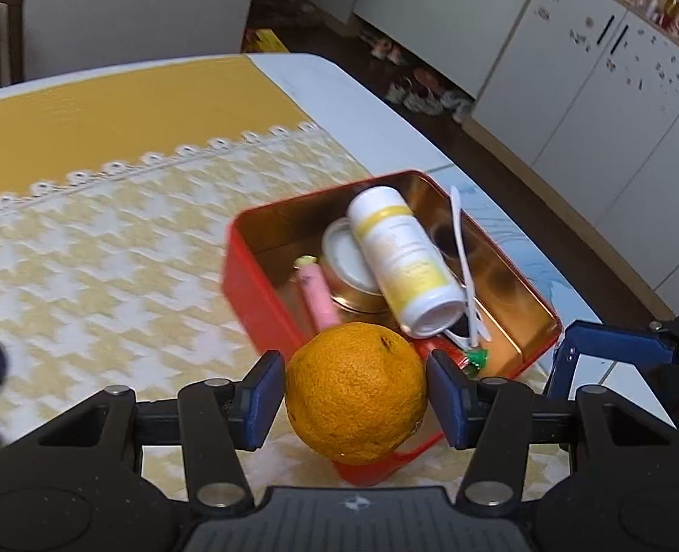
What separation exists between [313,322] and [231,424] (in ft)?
0.731

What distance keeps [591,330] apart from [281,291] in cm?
21.5

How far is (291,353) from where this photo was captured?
25.5 cm

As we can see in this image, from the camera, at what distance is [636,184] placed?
1.568 meters

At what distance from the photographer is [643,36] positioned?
1.301m

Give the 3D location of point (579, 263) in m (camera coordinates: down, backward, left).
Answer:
(-0.041, -1.744, -1.009)

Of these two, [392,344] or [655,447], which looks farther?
[392,344]

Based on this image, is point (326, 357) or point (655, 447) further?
point (326, 357)

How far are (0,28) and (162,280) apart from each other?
85.7 cm

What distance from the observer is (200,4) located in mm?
1084

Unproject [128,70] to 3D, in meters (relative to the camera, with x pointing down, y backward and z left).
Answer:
(-0.236, -0.457, 0.250)

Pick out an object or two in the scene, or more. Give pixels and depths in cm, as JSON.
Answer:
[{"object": "round gold-rimmed jar", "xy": [351, 271], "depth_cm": 32.8}]

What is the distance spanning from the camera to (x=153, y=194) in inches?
14.13

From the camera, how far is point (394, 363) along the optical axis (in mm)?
145

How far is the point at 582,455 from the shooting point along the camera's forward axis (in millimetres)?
72

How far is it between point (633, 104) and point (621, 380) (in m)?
1.598

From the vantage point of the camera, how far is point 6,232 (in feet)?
0.947

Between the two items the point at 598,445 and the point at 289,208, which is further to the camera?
the point at 289,208
